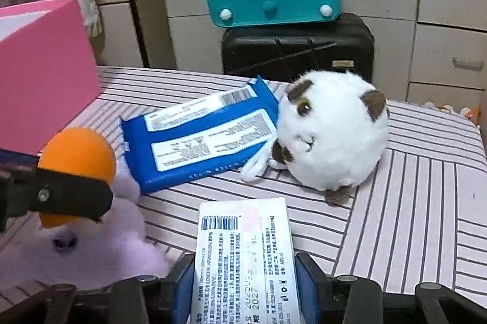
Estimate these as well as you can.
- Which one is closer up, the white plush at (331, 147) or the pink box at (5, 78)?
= white plush
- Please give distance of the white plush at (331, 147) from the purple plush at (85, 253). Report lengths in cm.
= 14.2
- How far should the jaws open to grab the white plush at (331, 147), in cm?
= 6.8
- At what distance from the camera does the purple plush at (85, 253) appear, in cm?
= 17.9
